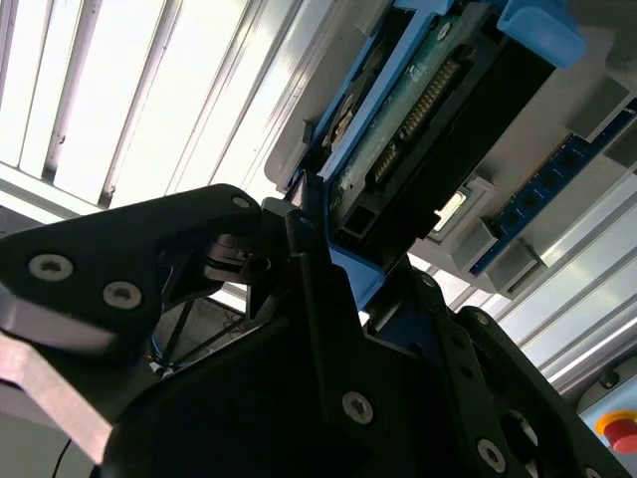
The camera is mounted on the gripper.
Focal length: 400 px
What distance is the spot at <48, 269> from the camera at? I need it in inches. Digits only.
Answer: 2.6
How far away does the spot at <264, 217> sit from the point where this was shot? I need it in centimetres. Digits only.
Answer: 11.4
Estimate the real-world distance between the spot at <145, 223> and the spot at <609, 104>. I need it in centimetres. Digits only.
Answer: 25.0
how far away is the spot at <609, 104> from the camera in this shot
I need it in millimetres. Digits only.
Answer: 217
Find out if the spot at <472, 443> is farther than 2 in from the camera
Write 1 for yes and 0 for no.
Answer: 1
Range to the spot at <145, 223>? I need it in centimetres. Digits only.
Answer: 8.5
